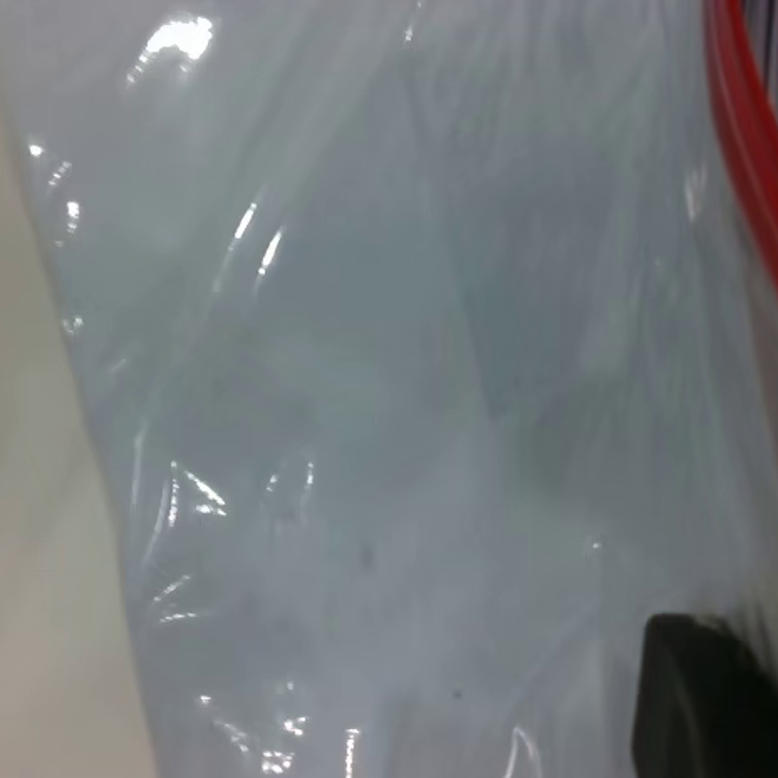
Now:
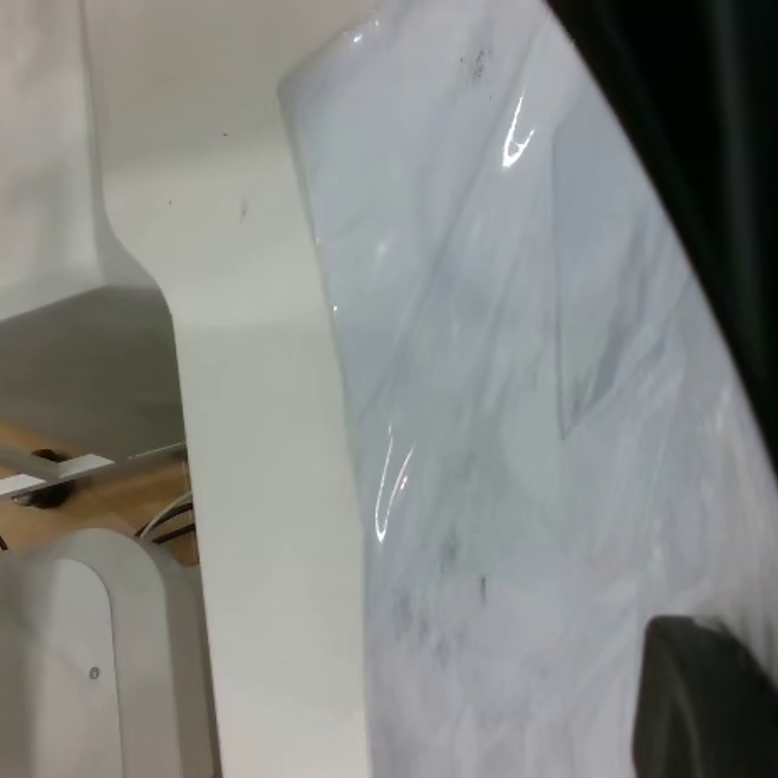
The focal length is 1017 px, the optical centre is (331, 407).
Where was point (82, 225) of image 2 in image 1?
out of view
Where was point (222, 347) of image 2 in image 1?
out of view
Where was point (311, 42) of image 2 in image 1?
out of view
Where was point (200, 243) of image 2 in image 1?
out of view
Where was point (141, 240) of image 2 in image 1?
out of view
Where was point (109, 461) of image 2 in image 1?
out of view
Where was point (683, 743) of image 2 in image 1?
on the gripper
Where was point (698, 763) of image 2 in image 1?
on the gripper
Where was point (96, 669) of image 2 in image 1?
out of view
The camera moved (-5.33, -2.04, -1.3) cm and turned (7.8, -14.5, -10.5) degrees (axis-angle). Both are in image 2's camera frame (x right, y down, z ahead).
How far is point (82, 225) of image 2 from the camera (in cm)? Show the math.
Match in image 1: out of view, so can't triangulate
Depth ≈ 86.2 cm
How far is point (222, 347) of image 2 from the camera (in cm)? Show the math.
Match in image 1: out of view, so can't triangulate
Depth ≈ 38.0 cm
